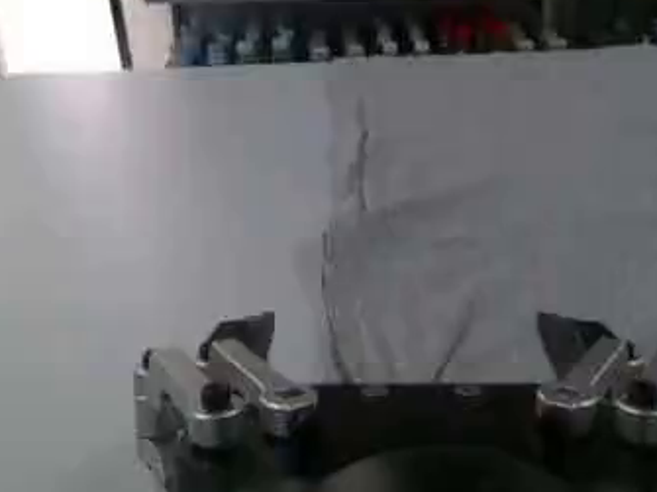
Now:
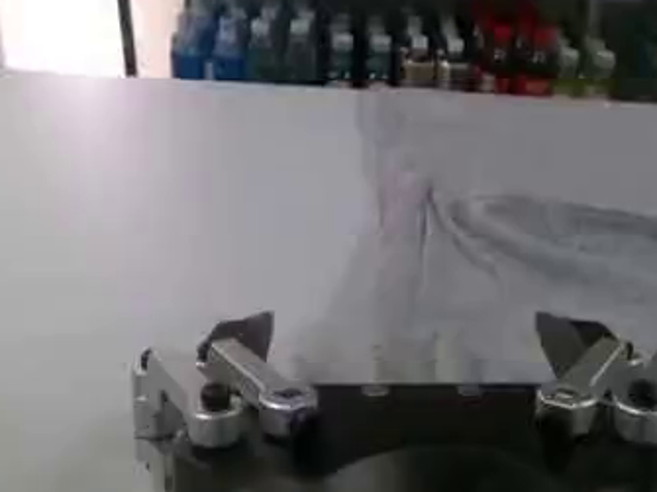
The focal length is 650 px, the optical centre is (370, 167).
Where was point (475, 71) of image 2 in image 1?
hidden
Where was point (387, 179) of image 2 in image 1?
[345, 116]
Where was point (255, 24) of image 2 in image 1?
[241, 45]
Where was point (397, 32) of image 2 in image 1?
[369, 40]
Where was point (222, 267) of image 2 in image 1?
[229, 172]
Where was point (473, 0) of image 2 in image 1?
[435, 8]
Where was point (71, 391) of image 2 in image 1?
[139, 236]
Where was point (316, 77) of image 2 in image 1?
hidden
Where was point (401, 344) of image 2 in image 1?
[352, 198]
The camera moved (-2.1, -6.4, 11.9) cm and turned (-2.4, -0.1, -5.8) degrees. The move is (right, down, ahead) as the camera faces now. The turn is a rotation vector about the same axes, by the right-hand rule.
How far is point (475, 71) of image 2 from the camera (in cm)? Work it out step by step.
Same point in image 1: hidden, so can't triangulate
Estimated depth: about 125.1 cm
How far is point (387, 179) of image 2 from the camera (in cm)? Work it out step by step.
Same point in image 1: (345, 116)
Lens distortion: small
Corrected for the turn = (345, 116) rotated by (2.4, 0.1, 5.8) degrees = (353, 86)
Disparity in y = 86 - 179 = -93 px
Pixels from centre = 86 - 167 = -81 px
Depth = (focal length * move down - pixels from centre * move ahead) / disparity = (650 * (-6.4) - (-81) * 11.9) / (-93) = (-4160 - (-963.9)) / (-93) = -3196.1 / (-93) = 34.4 cm
